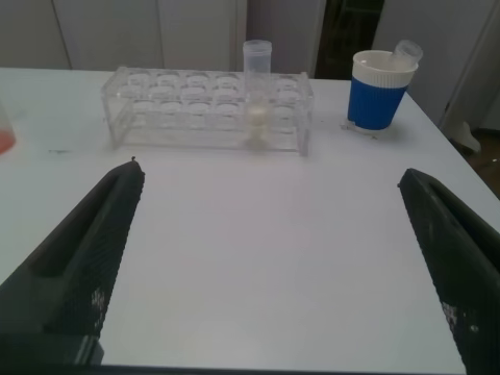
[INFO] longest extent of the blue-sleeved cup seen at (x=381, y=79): 11 cm
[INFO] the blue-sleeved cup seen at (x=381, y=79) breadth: 6 cm
